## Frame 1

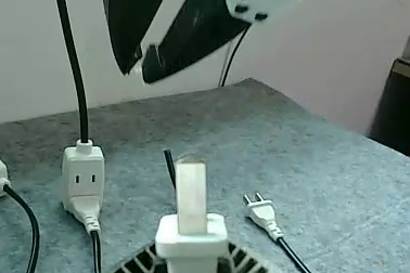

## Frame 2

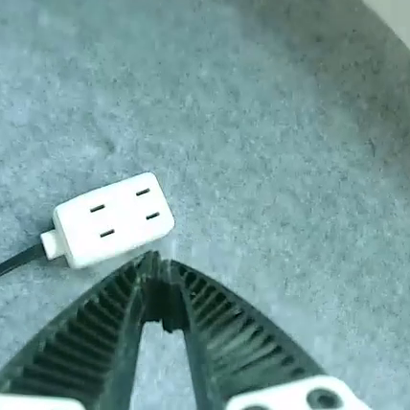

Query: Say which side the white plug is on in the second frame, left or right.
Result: Left
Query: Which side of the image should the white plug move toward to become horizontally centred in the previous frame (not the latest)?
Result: Right
